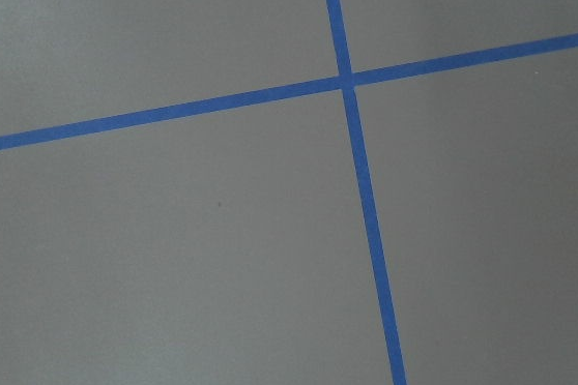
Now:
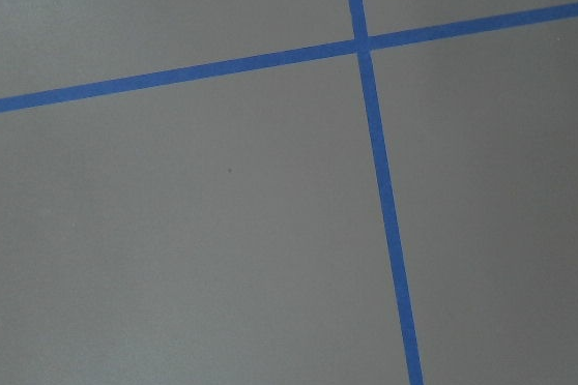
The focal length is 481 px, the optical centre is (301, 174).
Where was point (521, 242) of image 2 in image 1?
[504, 270]
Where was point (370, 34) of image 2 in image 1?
[354, 71]
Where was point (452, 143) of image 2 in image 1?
[435, 174]
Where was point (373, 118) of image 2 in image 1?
[358, 151]
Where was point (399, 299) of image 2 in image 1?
[386, 327]
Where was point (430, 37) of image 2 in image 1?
[412, 73]
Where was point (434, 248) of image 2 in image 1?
[420, 277]
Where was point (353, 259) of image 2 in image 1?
[341, 288]
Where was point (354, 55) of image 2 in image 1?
[339, 91]
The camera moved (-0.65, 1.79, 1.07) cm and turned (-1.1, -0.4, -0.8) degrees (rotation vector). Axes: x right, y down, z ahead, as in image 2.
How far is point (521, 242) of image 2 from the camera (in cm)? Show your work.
Same point in image 1: (504, 270)
Lens distortion: small
Without the rotation = (504, 270) rotated by (1.1, 0.4, 0.8) degrees = (506, 264)
Parallax in y = 264 - 242 = 22 px
Pixels from centre = 264 - 174 = 90 px
Depth = (focal length * move down - pixels from centre * move ahead) / parallax = (481 * 1.79 - 90 * 1.07) / 22 = (860.99 - 96.3) / 22 = 764.69 / 22 = 34.8 cm
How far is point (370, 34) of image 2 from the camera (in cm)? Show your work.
Same point in image 1: (354, 71)
Lens distortion: small
Without the rotation = (354, 71) rotated by (1.1, 0.4, 0.8) degrees = (359, 62)
Parallax in y = 62 - 34 = 28 px
Pixels from centre = 62 - 174 = -112 px
Depth = (focal length * move down - pixels from centre * move ahead) / parallax = (481 * 1.79 - (-112) * 1.07) / 28 = (860.99 - (-119.84)) / 28 = 980.83 / 28 = 35.0 cm
